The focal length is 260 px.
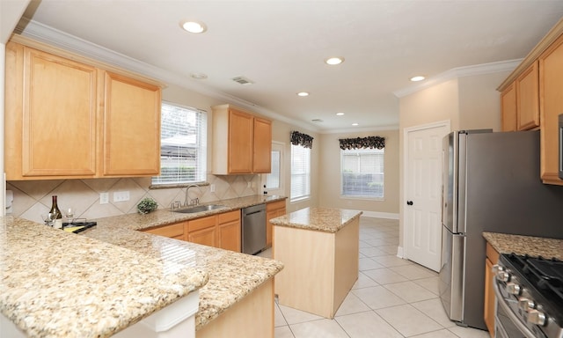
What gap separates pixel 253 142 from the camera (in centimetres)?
429

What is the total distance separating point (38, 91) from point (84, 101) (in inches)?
11.7

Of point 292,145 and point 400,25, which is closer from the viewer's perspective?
point 400,25

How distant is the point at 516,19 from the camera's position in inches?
80.2

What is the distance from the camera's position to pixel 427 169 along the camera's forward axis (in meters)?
3.56

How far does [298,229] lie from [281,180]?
3.43 metres

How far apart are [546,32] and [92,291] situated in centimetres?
343

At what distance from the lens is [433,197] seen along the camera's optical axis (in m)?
3.46

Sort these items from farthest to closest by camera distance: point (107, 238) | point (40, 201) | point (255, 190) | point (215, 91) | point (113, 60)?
1. point (255, 190)
2. point (215, 91)
3. point (113, 60)
4. point (40, 201)
5. point (107, 238)

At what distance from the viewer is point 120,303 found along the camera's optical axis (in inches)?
20.7

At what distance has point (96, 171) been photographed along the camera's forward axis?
2229mm

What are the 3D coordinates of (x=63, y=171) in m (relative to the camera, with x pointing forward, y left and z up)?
(2.02, 1.71, -0.02)

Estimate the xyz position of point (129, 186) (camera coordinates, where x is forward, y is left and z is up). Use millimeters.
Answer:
(2865, 1688, -191)

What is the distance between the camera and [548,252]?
1.71 metres

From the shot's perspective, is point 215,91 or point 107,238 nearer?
point 107,238

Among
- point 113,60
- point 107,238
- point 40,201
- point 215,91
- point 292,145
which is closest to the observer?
point 107,238

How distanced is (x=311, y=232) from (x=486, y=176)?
1.52 m

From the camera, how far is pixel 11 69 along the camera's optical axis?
1.76m

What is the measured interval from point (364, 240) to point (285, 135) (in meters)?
2.85

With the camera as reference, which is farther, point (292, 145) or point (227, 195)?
point (292, 145)

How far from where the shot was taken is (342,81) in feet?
11.4

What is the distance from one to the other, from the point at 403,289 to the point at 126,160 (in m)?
3.28

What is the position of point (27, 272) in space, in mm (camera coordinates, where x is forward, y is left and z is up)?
(688, 679, -276)
